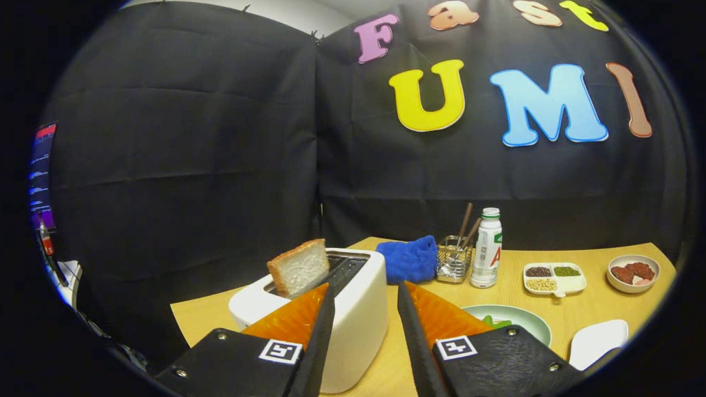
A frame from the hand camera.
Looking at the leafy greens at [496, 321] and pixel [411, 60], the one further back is pixel [411, 60].
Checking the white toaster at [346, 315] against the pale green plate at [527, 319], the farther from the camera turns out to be the pale green plate.
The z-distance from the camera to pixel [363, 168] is 0.950 metres.
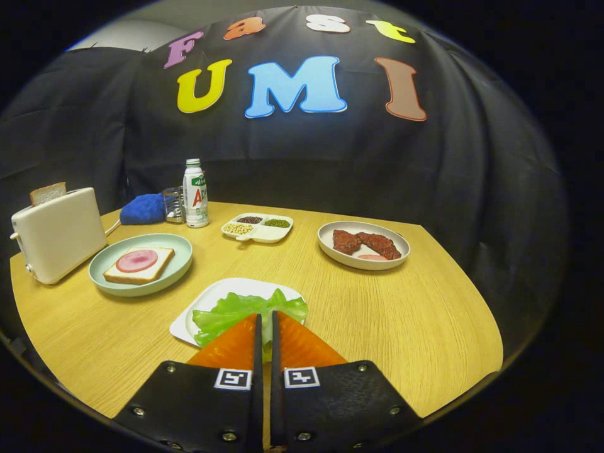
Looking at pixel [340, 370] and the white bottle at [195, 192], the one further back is the white bottle at [195, 192].
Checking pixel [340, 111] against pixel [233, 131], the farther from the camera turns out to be pixel [233, 131].
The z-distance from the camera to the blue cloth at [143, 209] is 0.482 metres.
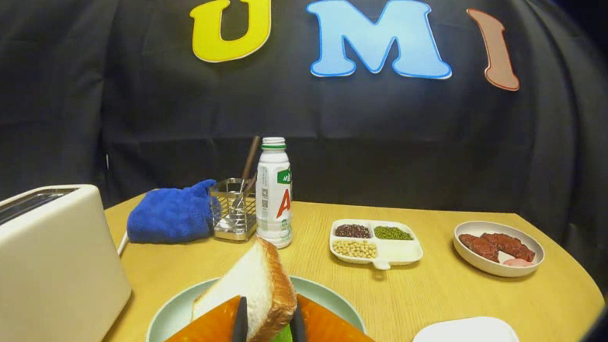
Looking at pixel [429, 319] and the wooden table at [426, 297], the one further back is the wooden table at [426, 297].
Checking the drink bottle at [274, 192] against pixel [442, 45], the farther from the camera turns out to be pixel [442, 45].
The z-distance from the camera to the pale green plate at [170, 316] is 0.179 metres.
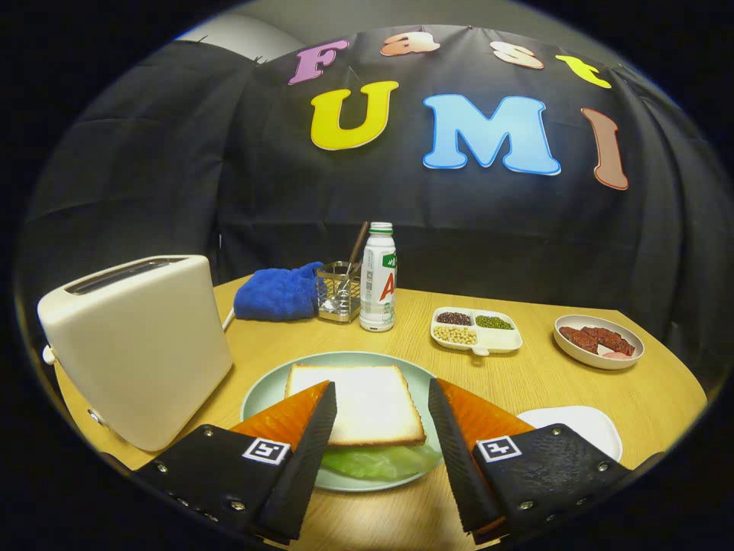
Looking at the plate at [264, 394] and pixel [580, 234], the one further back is pixel [580, 234].
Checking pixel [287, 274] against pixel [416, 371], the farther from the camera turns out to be pixel [287, 274].
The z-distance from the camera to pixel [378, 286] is 0.407 metres.
